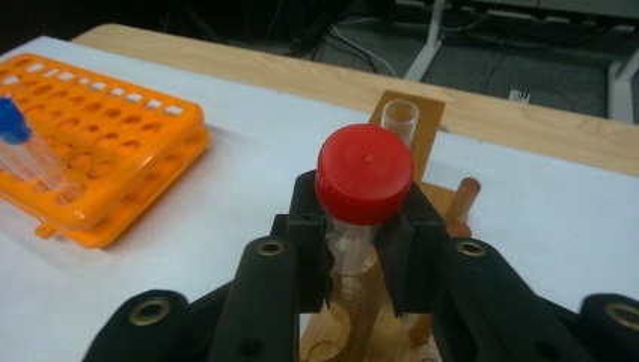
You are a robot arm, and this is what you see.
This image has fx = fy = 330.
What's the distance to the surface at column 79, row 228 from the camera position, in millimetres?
It's roughly 199 millimetres from the lens.
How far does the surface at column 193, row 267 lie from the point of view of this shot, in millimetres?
That's 218 millimetres.
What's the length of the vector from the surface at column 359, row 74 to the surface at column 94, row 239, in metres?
approx 0.313 metres
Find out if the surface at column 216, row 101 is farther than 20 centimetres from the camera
Yes
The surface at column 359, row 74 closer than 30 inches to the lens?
Yes
